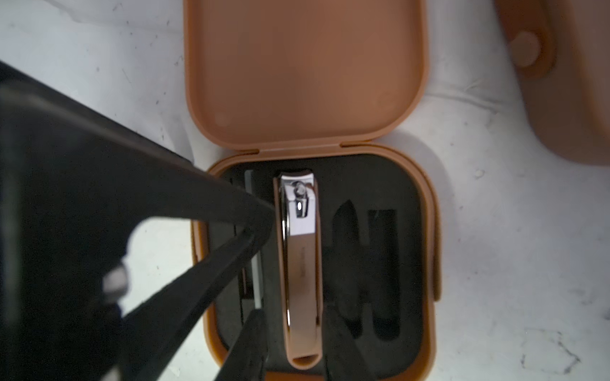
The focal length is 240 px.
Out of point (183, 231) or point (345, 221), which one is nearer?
point (345, 221)

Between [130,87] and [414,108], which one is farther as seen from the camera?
[130,87]

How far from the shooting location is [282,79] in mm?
111

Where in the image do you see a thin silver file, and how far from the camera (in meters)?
[258,271], 0.112 meters

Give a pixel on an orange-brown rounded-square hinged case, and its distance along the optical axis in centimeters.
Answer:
(430, 257), 10.5 centimeters

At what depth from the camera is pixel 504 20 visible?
4.02 inches

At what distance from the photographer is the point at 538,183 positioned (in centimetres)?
11.0

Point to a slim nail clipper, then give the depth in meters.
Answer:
[300,257], 0.105 meters

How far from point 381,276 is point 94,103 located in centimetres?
18.0

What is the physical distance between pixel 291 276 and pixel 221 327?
0.048m

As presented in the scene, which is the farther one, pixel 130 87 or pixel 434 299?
pixel 130 87

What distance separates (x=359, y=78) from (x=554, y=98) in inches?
2.77

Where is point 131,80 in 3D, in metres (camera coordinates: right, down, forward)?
(-0.098, -0.058, 0.129)

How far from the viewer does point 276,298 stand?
0.113 meters

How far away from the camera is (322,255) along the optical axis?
111 millimetres

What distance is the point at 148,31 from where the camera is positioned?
0.410ft

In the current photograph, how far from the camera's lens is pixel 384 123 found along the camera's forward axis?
105mm

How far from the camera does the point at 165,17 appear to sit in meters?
0.123

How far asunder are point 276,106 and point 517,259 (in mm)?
127

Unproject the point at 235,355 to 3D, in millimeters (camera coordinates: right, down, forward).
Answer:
(-20, 45, 70)
